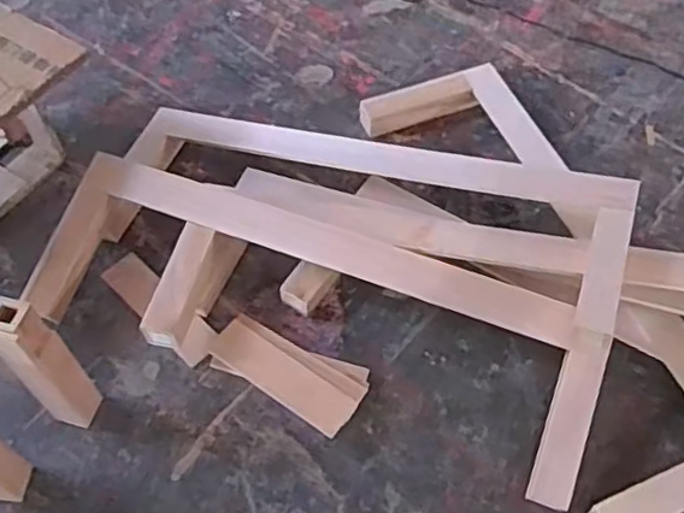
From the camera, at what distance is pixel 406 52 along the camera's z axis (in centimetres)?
241.2

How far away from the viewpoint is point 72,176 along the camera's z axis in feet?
7.189

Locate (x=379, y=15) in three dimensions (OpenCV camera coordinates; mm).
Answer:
(136, -837, 2481)

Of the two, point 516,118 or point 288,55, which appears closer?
point 516,118

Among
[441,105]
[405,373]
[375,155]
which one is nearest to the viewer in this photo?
[405,373]

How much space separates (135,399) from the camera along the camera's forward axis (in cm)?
175.6

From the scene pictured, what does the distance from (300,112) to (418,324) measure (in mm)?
837

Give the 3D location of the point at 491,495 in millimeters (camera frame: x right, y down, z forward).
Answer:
(333, 525, 1570)

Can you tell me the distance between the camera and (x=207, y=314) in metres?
1.843

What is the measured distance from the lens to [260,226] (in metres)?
1.815

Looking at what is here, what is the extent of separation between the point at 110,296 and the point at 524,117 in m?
1.244

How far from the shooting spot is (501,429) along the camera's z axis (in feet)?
5.436

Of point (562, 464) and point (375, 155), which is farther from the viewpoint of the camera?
point (375, 155)

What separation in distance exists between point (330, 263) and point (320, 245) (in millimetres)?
53

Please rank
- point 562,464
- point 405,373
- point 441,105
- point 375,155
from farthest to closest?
1. point 441,105
2. point 375,155
3. point 405,373
4. point 562,464

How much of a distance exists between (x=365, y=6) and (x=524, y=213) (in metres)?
1.014

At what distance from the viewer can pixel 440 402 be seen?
171.0cm

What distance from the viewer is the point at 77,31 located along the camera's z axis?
2.534m

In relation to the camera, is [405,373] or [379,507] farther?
[405,373]

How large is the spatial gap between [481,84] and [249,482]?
1.322m

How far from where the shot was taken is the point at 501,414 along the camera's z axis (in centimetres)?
167.4

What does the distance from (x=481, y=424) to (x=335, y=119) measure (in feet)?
3.532

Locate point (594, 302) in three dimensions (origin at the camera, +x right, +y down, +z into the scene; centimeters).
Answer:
(55.2, 10.0, 154.5)
